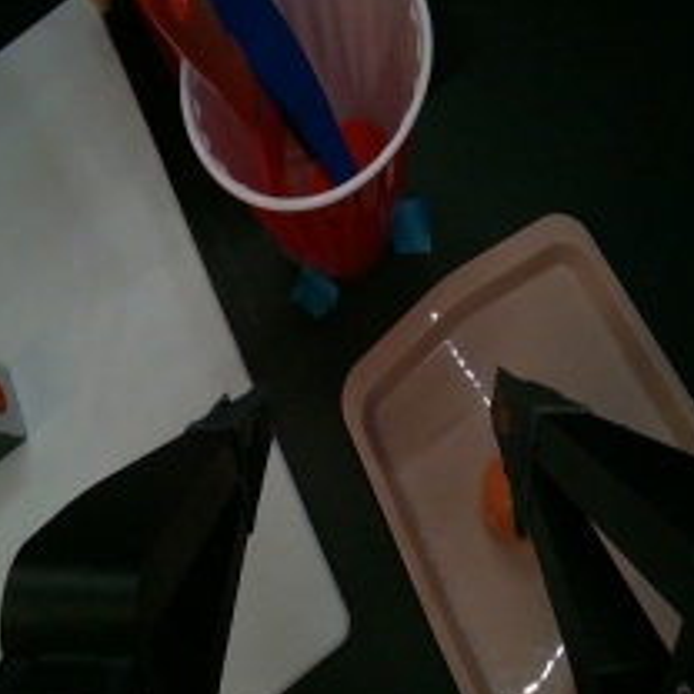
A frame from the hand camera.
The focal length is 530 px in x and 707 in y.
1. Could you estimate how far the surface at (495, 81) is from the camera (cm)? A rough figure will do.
It's roughly 32 cm from the lens.
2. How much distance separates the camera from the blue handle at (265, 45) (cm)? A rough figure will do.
Roughly 21 cm.
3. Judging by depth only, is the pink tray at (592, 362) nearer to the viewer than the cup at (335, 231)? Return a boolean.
false
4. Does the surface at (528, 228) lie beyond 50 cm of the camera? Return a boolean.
false
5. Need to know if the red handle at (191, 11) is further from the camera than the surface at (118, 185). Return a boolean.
false
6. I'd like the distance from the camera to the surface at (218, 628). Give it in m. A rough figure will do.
That's 0.11 m.
